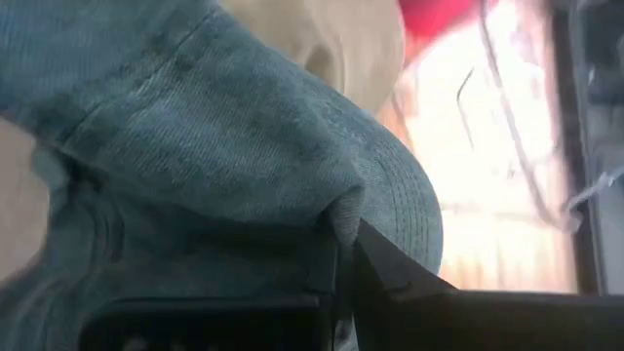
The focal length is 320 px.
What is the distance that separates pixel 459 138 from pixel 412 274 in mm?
288

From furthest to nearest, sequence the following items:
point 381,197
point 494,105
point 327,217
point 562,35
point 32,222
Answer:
1. point 562,35
2. point 494,105
3. point 32,222
4. point 381,197
5. point 327,217

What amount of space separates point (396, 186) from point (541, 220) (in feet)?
1.074

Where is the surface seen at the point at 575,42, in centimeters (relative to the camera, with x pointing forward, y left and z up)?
(39.2, -33.2, 17.0)

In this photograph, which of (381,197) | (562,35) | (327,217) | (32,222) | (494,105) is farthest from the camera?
(562,35)

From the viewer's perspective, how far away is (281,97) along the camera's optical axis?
0.107m

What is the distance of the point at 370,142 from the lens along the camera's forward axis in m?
0.124

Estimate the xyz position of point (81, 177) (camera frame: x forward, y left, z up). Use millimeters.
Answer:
(130, 95, 0)

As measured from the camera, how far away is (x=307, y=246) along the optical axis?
3.21 inches

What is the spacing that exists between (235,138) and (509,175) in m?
0.337

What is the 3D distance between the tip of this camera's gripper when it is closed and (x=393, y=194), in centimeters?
2.8

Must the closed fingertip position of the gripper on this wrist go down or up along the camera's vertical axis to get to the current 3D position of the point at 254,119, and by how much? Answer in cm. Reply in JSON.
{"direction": "up", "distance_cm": 3.8}

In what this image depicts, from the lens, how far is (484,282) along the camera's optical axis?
0.313 meters

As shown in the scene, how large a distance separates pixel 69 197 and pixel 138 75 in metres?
0.067

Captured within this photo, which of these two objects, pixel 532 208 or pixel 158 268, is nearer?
pixel 158 268

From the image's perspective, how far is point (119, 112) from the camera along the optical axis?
0.103m

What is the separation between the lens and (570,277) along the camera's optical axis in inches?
14.43

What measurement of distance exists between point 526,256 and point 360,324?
0.344 meters

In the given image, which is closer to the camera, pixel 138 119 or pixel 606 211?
pixel 138 119

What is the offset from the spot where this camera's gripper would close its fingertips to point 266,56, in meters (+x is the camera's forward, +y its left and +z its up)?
(0.001, 0.026, 0.061)

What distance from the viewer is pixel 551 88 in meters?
0.386

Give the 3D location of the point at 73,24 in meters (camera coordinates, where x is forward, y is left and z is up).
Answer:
(0.103, 0.078, 0.050)

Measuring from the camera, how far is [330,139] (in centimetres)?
10.6

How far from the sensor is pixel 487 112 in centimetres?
33.8

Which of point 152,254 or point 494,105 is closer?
point 152,254

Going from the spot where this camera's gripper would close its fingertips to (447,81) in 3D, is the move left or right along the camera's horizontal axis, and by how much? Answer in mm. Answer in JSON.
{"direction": "right", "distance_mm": 128}

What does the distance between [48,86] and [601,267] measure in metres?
0.531
